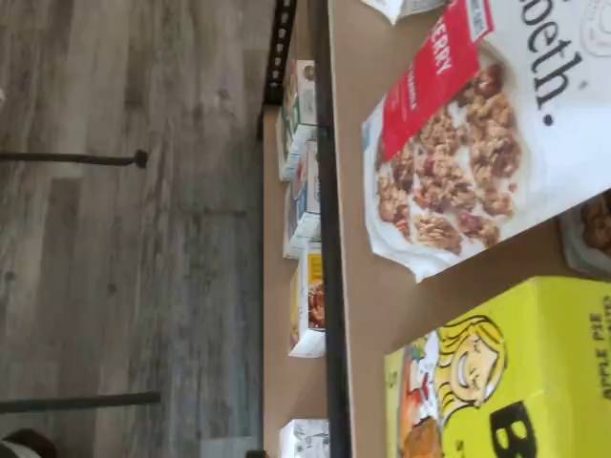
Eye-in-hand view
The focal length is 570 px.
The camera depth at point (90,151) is 1155mm.
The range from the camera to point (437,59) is 291mm.
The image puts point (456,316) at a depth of 351mm.
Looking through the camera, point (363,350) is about 334mm away.
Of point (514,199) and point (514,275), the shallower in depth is point (514,199).
